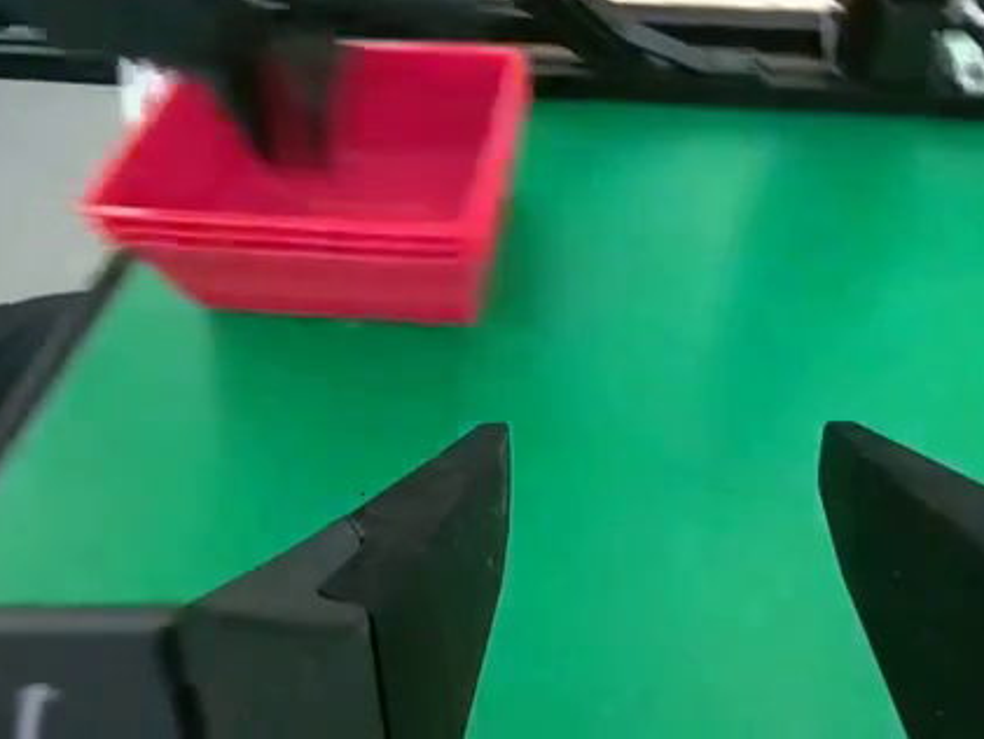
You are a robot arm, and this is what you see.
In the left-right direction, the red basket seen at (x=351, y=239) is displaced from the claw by 102 mm left.
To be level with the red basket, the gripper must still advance 181 mm.
